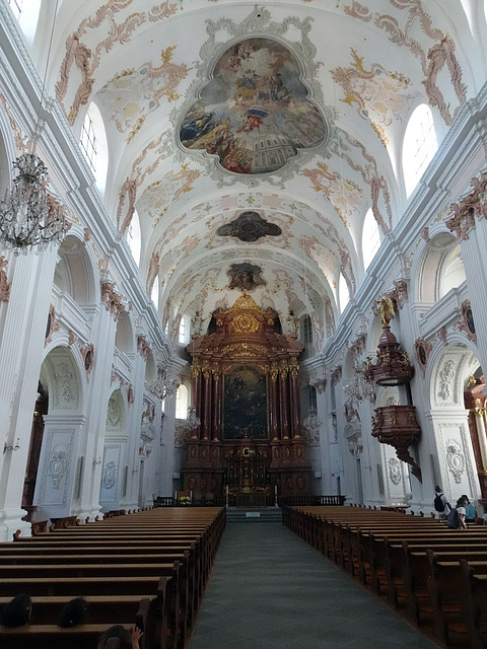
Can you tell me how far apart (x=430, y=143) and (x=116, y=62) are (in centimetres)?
876

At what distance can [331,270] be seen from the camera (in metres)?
23.4

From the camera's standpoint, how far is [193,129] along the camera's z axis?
1606 cm

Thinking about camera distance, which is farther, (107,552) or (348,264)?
(348,264)

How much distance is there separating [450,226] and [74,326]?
953cm

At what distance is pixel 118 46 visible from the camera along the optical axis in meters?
12.1

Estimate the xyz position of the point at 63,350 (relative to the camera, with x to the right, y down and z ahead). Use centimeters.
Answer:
(-463, 67, 1220)

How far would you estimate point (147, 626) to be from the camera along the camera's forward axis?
266cm

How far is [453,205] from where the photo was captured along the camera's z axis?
10.9 m

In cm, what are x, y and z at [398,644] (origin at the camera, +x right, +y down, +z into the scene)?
(138, 286, 423)

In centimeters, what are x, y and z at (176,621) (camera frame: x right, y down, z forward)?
(-54, 237, 378)

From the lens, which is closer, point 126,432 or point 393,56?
point 393,56

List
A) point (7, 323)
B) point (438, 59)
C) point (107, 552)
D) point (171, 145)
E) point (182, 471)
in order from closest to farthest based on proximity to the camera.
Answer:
point (107, 552) → point (7, 323) → point (438, 59) → point (171, 145) → point (182, 471)

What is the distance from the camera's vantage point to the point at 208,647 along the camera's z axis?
13.8 ft

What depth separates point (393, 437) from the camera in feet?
43.7

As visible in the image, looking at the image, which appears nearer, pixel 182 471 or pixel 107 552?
pixel 107 552

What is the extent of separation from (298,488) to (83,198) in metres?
19.0

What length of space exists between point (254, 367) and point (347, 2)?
786 inches

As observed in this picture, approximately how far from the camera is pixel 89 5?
10695 mm

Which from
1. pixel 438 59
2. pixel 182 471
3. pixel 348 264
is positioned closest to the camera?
pixel 438 59

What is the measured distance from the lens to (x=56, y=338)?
36.4ft

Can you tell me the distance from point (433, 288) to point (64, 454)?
11.2m

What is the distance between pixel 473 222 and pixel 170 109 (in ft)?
31.7
